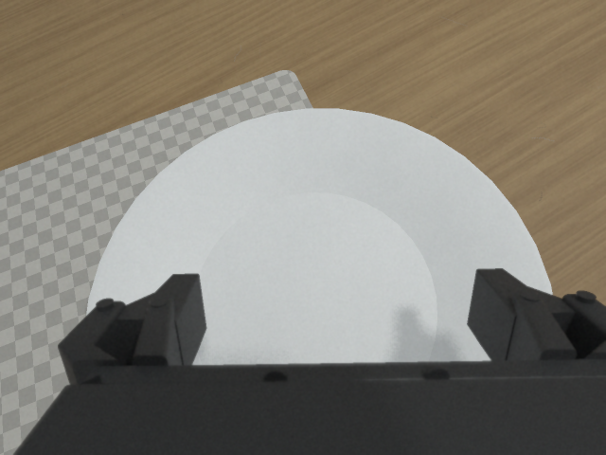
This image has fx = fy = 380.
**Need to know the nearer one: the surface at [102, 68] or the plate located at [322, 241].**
plate located at [322, 241]

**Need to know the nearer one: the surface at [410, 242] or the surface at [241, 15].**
surface at [410, 242]

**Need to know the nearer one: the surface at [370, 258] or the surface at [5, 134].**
surface at [370, 258]

